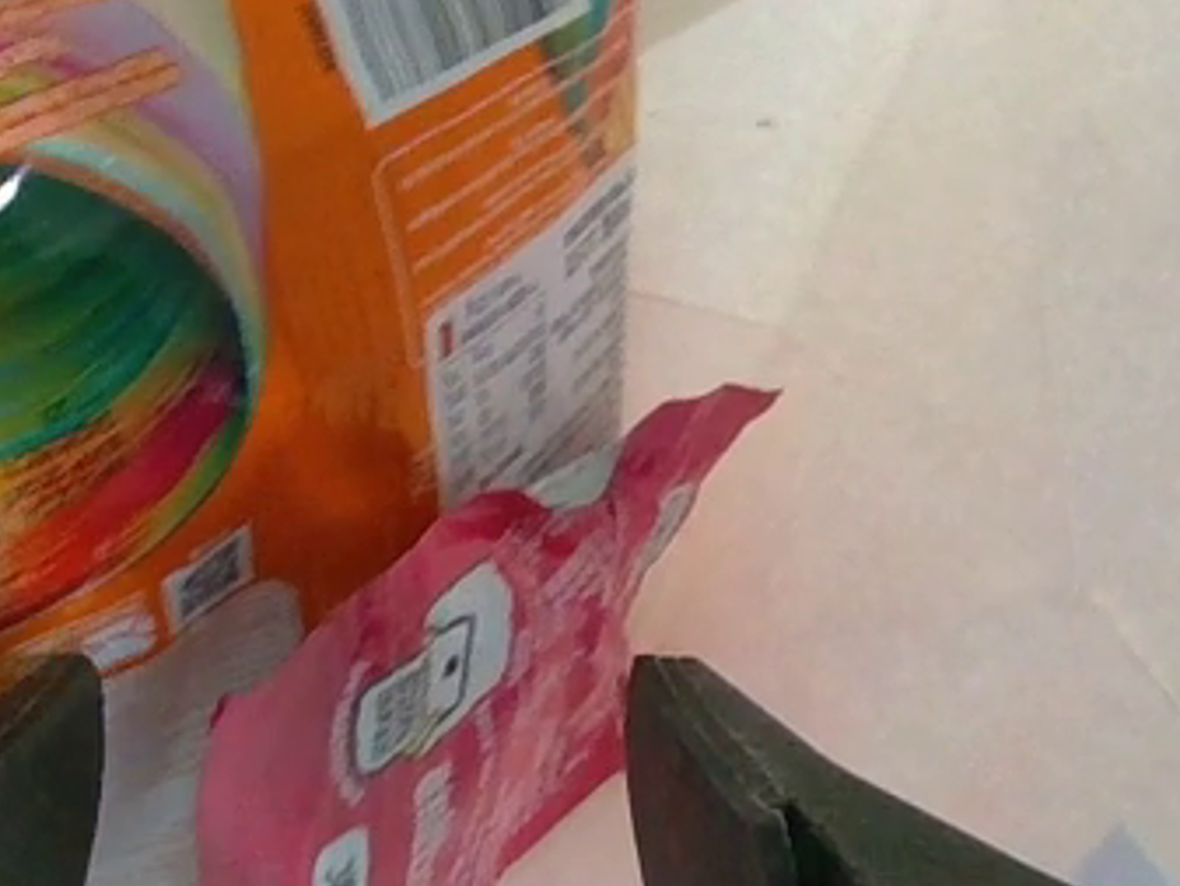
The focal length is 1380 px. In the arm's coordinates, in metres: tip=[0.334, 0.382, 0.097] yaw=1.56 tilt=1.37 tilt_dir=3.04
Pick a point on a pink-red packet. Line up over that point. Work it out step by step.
Pink-red packet: at (446, 719)
Spot straight below the gripper: (363, 676)
Gap right in the image: about 0.016 m
Gap up in the image: about 0.000 m
Image right, in the arm's axes = (cos(yaw), sin(yaw)) = (cos(1.56), sin(1.56)) = (0.011, 1.000)
Image up, in the arm's axes = (-sin(yaw), cos(yaw)) = (-1.000, 0.011)
Move = gap right * image right + gap up * image up = 0.016 * (0.011, 1.000) + 0.000 * (-1.000, 0.011) = (0.000, 0.016) m
Target = tip + move = (0.334, 0.382) + (0.000, 0.016) = (0.334, 0.398) m
Length of the move = sqrt(0.000^2 + 0.016^2) = 0.016 m
Lined up already (within 0.02 m)? 0.016 < 0.02, so yes
